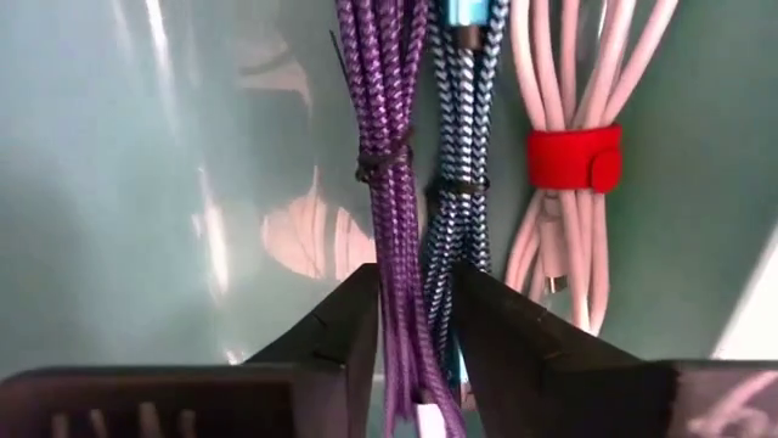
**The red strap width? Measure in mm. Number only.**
13

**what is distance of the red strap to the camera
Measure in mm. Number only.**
87

